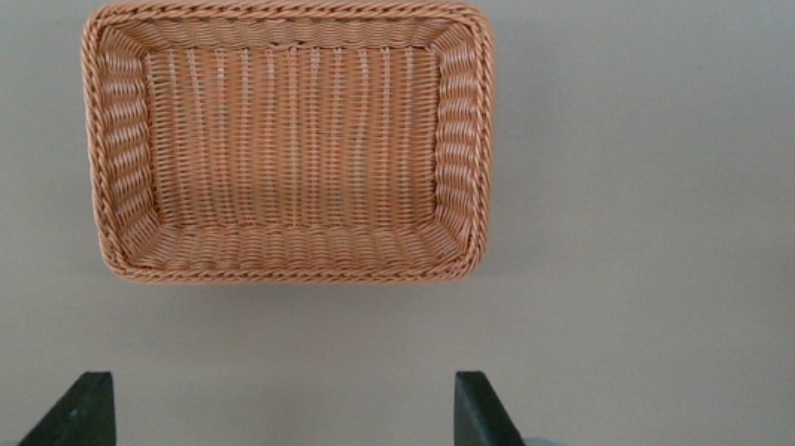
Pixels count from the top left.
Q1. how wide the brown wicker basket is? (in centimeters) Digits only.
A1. 23.8

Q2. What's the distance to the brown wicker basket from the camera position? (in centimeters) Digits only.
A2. 54.6

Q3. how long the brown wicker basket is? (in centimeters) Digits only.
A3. 33.7

